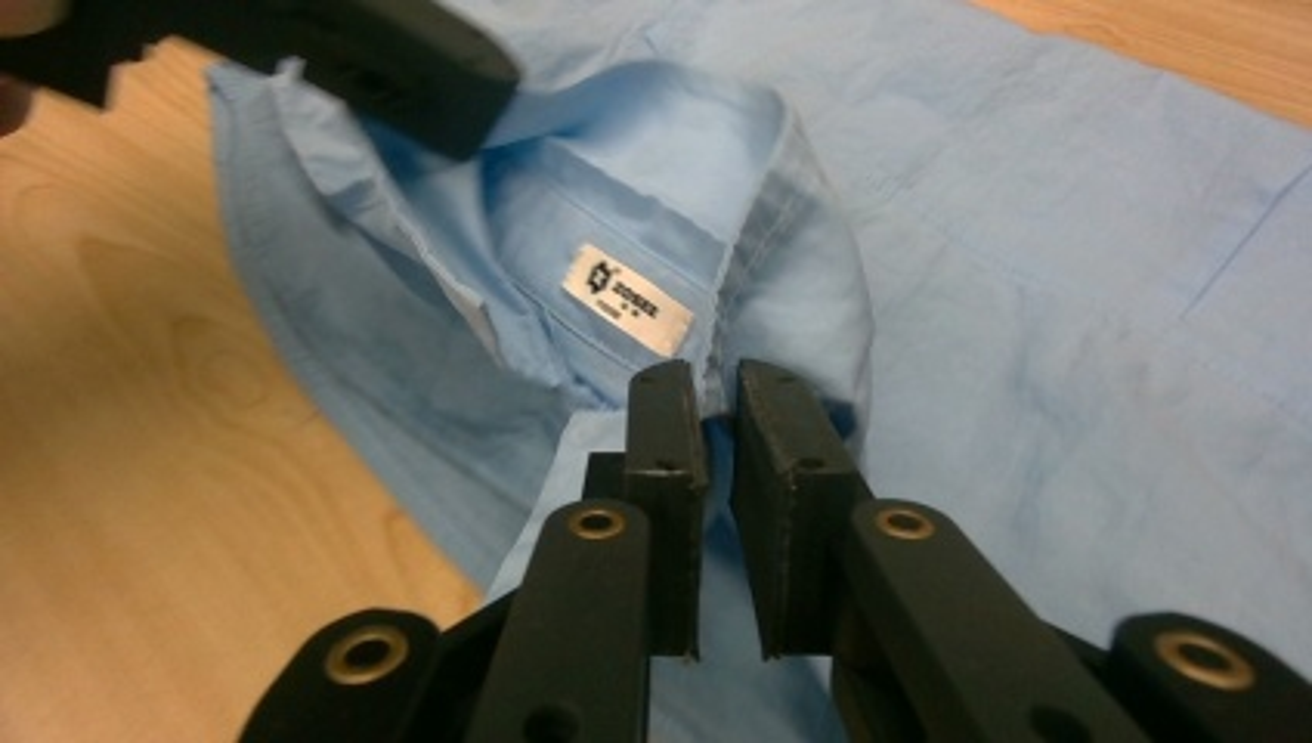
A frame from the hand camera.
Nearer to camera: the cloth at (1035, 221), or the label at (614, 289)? the label
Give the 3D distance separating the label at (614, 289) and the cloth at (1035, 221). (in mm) approximately 130 millimeters
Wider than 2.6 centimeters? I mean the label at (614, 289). no
